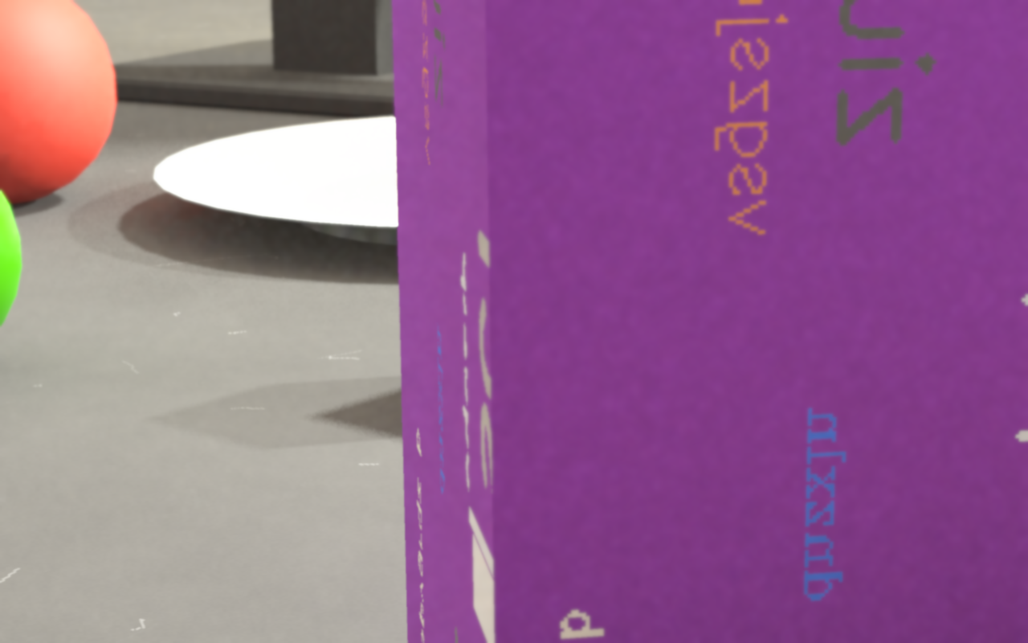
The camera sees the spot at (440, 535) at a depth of 27.5 centimetres.
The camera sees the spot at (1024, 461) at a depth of 23.4 centimetres.
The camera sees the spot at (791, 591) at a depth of 23.3 centimetres.
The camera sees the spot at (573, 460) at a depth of 22.6 centimetres.
